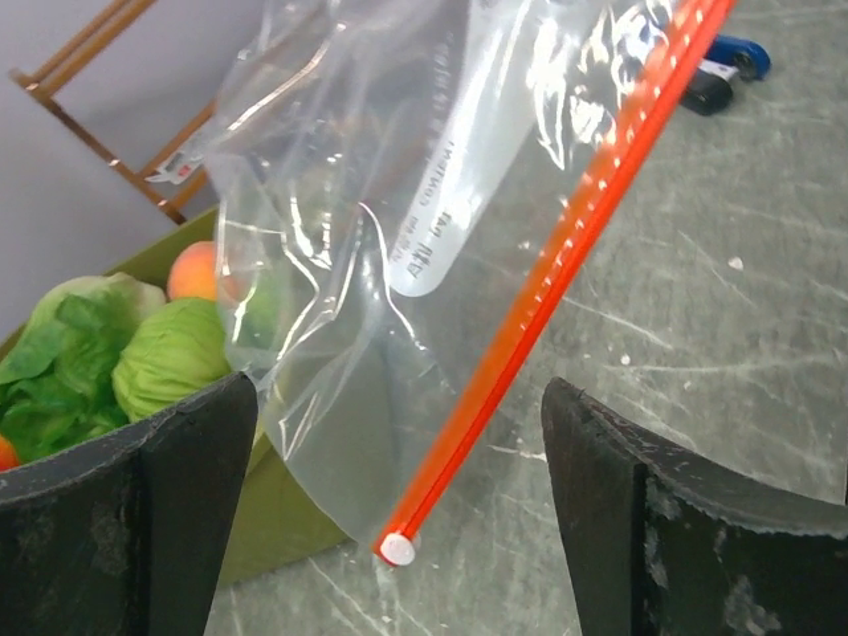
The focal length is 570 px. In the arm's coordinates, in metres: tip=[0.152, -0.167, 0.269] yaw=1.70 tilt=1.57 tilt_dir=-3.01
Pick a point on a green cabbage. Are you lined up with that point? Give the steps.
Green cabbage: pixel (44, 400)
Going straight down, the gripper lands at: (626, 604)
Offset right in the image ≈ -0.300 m
Offset up in the image ≈ 0.110 m
Image right, in the arm's axes = (cos(yaw), sin(yaw)) = (cos(1.70), sin(1.70)) = (-0.129, 0.992)
Image up, in the arm's axes = (-sin(yaw), cos(yaw)) = (-0.992, -0.129)
Move = offset right × image right + offset up × image up = -0.300 × (-0.129, 0.992) + 0.110 × (-0.992, -0.129) = (-0.070, -0.312) m
Target = tip + move = (0.152, -0.167) + (-0.070, -0.312) = (0.082, -0.479) m
Distance to move = √((-0.070)² + (-0.312)²) = 0.320 m
Lined up (within 0.02 m)? 0.320 ≥ 0.02, so no
